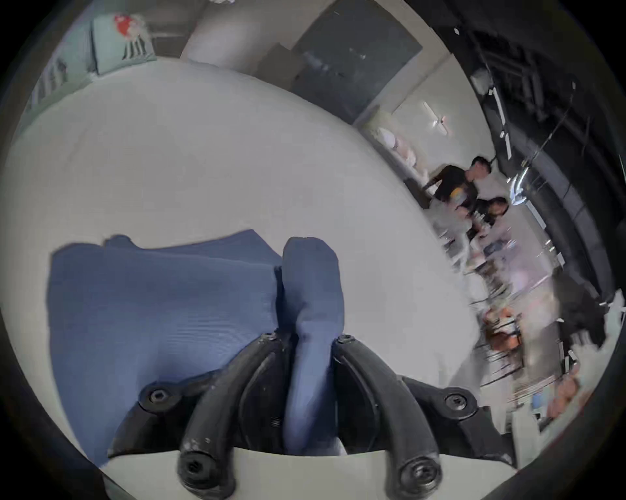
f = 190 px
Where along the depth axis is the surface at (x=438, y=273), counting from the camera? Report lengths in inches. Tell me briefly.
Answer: The surface at (x=438, y=273) sits about 17.2 inches away.
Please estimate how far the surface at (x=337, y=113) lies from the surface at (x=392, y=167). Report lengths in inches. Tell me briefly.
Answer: About 52.2 inches, straight-line.
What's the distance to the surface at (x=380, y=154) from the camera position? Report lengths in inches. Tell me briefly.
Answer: 84.7 inches, roughly.
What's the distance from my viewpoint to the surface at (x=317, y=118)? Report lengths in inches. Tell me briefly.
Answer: The surface at (x=317, y=118) sits about 27.1 inches away.
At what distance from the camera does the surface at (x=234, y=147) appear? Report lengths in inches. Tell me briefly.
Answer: Maybe 9.7 inches.
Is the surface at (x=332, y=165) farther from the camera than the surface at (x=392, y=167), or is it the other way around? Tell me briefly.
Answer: That would be the surface at (x=392, y=167).
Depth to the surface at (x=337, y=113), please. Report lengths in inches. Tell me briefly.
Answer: Depth: 92.5 inches.
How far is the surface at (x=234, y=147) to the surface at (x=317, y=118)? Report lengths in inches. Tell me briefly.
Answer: Around 24.7 inches.
